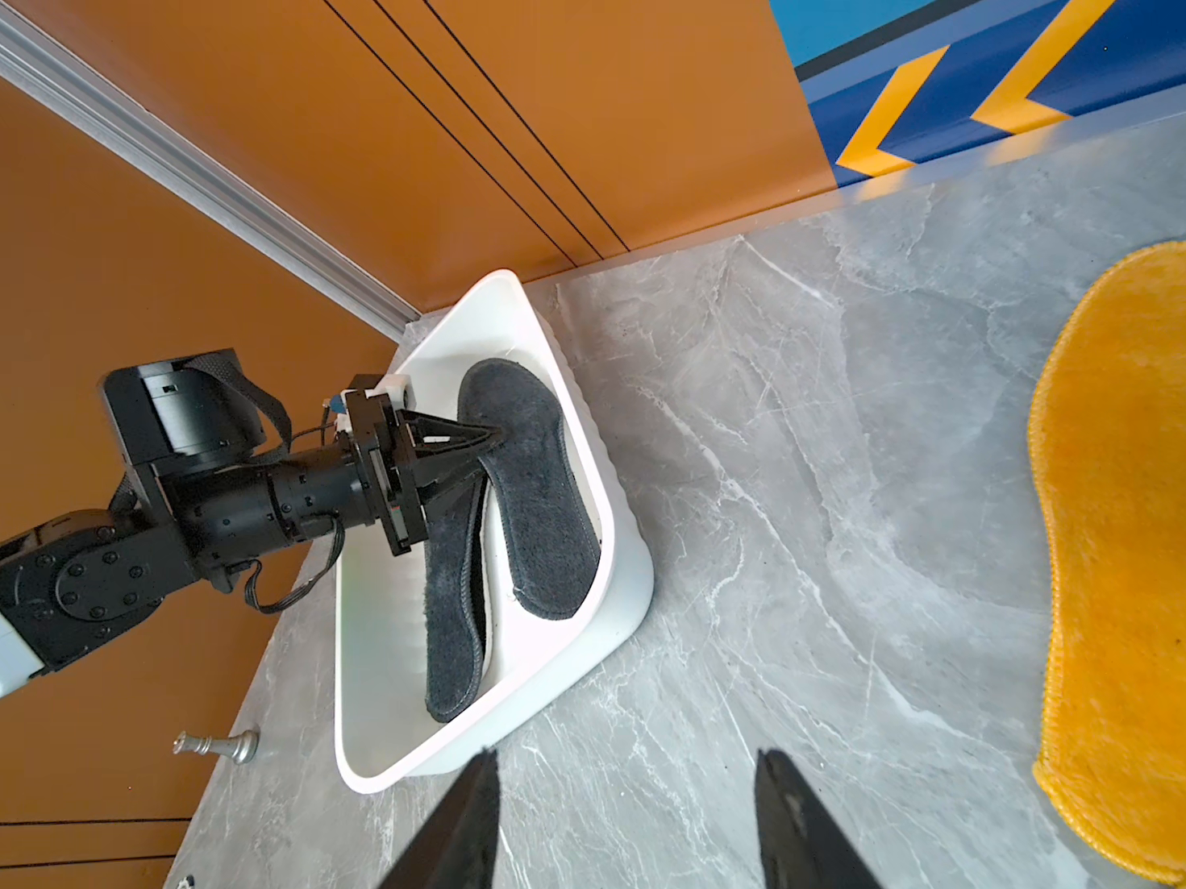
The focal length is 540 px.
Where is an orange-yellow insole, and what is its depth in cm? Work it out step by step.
Pixel: (1162, 391)
Edge pixels: (1140, 874), (1166, 244)
Span in pixels = sqrt((1166 - 1140)^2 + (874 - 244)^2) = 631 px
Actual span: about 24.6 cm
Distance from the camera = focal length * actual span / span in pixels = 540 * 24.6 / 631 = 21.1 cm
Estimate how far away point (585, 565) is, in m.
0.365
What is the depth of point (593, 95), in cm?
40.1
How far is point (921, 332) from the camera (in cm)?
31.1
